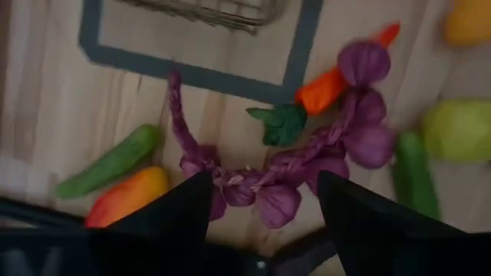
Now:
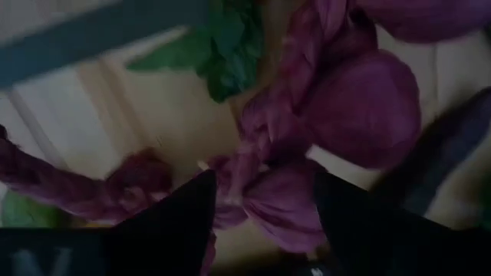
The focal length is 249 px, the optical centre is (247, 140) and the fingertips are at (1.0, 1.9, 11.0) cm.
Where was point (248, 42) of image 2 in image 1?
[296, 129]
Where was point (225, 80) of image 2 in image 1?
[273, 136]
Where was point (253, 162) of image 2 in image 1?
[274, 176]
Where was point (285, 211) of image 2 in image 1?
[278, 201]
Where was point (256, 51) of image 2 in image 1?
[296, 134]
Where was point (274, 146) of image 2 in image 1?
[287, 173]
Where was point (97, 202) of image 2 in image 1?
[196, 156]
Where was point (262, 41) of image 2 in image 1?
[301, 131]
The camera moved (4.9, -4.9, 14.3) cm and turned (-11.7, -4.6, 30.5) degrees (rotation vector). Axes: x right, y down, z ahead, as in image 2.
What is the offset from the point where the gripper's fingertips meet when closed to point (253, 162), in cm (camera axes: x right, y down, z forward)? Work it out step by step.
Same point in image 1: (274, 176)
Lens distortion: small
With the camera's turn undone = (274, 176) rotated by (11.7, 4.6, -30.5) degrees = (295, 103)
Shift in y = 103 - 162 = -59 px
Pixels from centre = 103 - 140 = -37 px
Depth = (focal length * move down - pixels from centre * move ahead) / shift = (249 * (-4.9) - (-37) * 14.3) / (-59) = (-1220.1 - (-529.1)) / (-59) = -691 / (-59) = 11.7 cm
Right of the camera = (x - centre x) * depth / focal length = (253 - 247) * 11.7 / 249 = 0.3 cm
Down from the camera = (y - centre y) * depth / focal length = (162 - 140) * 11.7 / 249 = 1.0 cm
From the fingertips = (right, down, depth) - fingertips = (0.3, 1.0, 11.7) - (1.0, 1.9, 11.0) = (-0.7, -0.9, 0.7) cm
Between the fingers? maybe
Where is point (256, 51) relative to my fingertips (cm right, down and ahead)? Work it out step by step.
Same point in image 1: (296, 134)
Lens distortion: small
With the camera's turn undone = (296, 134) rotated by (11.7, 4.6, -30.5) degrees = (294, 53)
Shift in x = 294 - 256 = 38 px
Pixels from centre = 294 - 247 = 47 px
Depth = (focal length * move right - pixels from centre * move ahead) / shift = (249 * 4.9 - 47 * 14.3) / 38 = (1220.1 - 672.1) / 38 = 548 / 38 = 14.4 cm
Right of the camera = (x - centre x) * depth / focal length = (256 - 247) * 14.4 / 249 = 0.5 cm
Down from the camera = (y - centre y) * depth / focal length = (51 - 140) * 14.4 / 249 = -5.1 cm
From the fingertips = (right, down, depth) - fingertips = (0.5, -5.1, 14.4) - (1.0, 1.9, 11.0) = (-0.5, -7.0, 3.4) cm
Between the fingers? no
